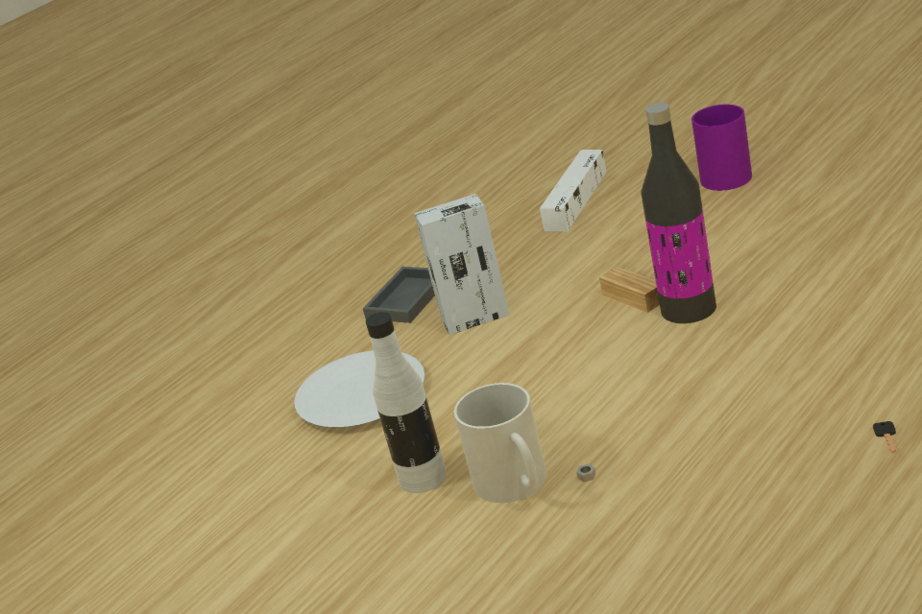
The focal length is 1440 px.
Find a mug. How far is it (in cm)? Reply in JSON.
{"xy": [721, 147], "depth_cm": 220.7}
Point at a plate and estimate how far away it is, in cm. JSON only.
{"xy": [343, 391], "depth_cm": 196.4}
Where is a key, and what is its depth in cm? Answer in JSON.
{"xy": [885, 432], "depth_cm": 164.2}
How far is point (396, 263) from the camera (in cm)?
226.8
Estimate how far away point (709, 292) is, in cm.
192.7
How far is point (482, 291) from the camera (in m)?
2.025
